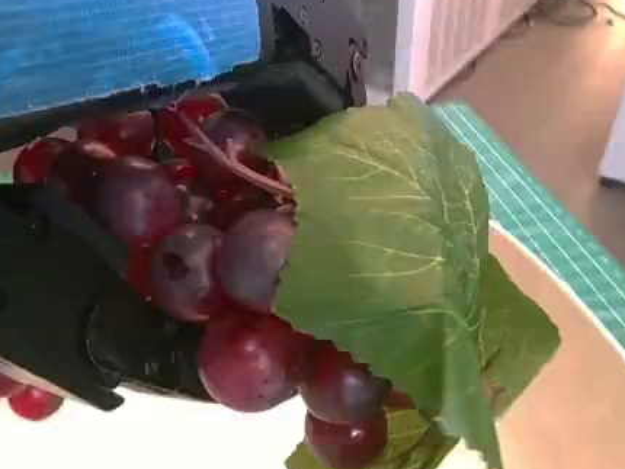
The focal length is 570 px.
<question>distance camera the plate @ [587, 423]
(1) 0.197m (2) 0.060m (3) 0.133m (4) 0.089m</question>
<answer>1</answer>
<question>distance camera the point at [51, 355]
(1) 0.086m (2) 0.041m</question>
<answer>1</answer>
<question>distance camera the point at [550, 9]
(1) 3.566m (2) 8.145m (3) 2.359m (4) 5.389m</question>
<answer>3</answer>
